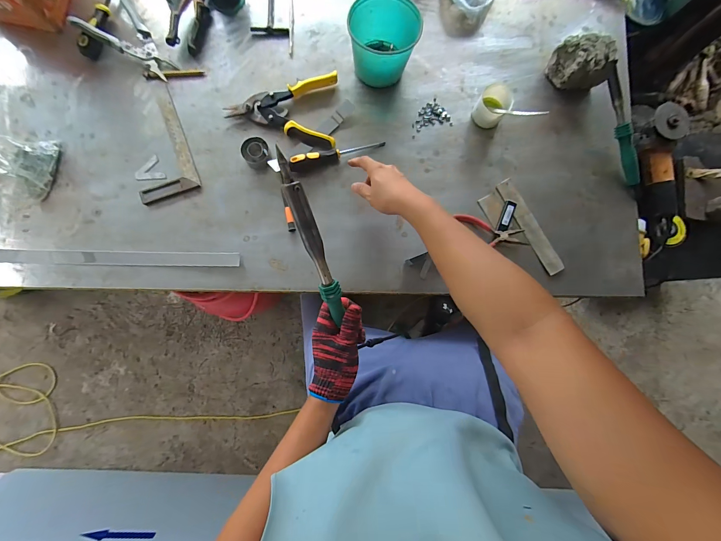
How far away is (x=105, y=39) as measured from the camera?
24.04 inches

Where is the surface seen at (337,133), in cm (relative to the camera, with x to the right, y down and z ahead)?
(-4.8, -28.4, 64.0)

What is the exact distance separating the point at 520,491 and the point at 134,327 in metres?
1.472

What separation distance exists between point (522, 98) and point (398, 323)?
100.4 centimetres

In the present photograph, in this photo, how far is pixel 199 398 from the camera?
1.287 metres

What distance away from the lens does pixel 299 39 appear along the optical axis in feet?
2.163

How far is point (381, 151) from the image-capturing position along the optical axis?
0.642 meters

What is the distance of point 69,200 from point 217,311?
1.321 ft

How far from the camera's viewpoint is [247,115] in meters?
0.627

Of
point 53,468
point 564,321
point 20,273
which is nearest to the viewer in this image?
point 564,321

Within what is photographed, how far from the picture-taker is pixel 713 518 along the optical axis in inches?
7.05

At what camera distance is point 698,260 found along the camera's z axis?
92.7 centimetres

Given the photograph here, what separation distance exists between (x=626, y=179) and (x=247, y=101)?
80.5 cm

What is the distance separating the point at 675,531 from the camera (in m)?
0.181

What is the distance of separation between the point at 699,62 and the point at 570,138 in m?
1.469

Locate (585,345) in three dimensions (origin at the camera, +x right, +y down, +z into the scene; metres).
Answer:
(0.212, 0.071, 0.289)

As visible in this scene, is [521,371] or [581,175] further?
[581,175]

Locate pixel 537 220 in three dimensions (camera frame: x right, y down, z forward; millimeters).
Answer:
(377, -107, 657)

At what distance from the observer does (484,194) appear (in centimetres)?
64.2

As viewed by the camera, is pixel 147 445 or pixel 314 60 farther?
pixel 147 445

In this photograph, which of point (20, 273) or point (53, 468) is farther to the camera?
point (53, 468)

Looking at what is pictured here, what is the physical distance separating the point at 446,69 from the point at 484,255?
0.502 metres

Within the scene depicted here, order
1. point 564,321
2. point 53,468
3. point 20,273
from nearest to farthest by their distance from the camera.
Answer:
1. point 564,321
2. point 20,273
3. point 53,468
